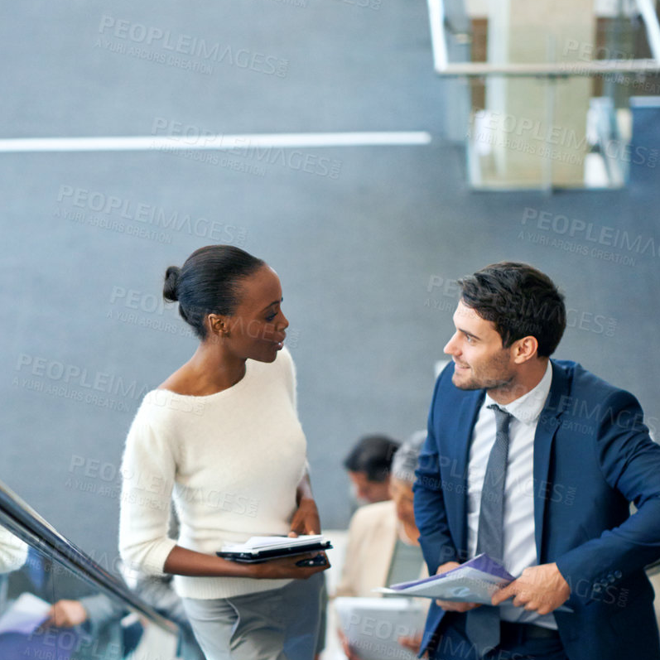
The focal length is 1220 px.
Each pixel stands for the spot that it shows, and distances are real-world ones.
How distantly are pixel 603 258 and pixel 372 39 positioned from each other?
13.8ft

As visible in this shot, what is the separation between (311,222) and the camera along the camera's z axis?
34.6ft

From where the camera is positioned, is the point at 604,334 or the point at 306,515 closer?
the point at 306,515

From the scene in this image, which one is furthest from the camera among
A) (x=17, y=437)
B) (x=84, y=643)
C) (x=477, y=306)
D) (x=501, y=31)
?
(x=501, y=31)

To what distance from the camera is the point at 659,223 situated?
33.6 ft

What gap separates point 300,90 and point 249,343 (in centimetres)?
912

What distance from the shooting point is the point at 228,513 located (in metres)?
3.43

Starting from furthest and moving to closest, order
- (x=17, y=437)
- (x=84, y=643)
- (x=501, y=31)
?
1. (x=501, y=31)
2. (x=17, y=437)
3. (x=84, y=643)

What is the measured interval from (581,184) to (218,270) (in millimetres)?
8081

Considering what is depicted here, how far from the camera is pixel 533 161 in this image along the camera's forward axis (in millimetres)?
10714

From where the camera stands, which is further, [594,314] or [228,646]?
[594,314]

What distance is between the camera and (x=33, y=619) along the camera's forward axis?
3.26 metres

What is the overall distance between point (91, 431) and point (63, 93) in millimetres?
4604

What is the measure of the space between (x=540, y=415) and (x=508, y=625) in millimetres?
619

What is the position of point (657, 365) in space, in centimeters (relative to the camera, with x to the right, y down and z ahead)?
(242, 26, 894)

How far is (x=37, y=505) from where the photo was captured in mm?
8380

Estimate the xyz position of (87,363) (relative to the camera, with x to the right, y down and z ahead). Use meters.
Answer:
(-1.83, 0.26, 9.39)

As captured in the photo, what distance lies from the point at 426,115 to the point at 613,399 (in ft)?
29.0

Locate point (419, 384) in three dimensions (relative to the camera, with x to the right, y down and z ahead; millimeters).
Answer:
(664, 406, 9068)

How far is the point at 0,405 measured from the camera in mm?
9080

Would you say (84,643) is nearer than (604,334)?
Yes

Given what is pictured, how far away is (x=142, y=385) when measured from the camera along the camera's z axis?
9212 millimetres

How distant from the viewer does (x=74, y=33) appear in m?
13.2
